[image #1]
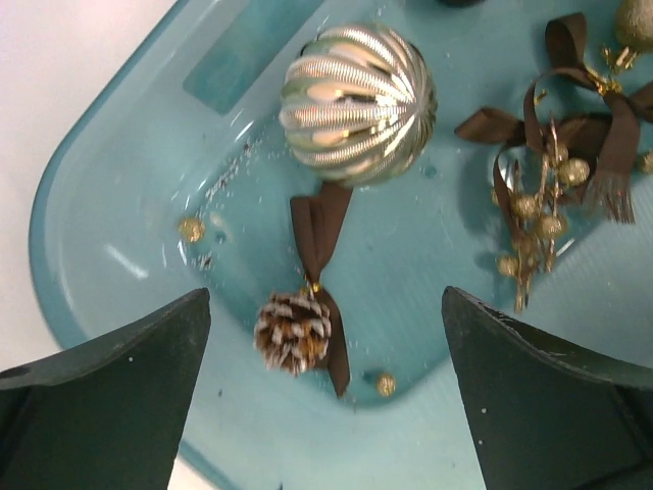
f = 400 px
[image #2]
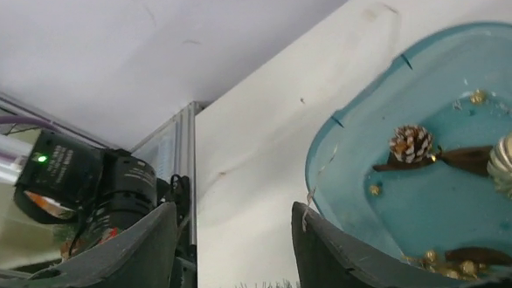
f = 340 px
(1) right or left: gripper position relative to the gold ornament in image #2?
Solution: left
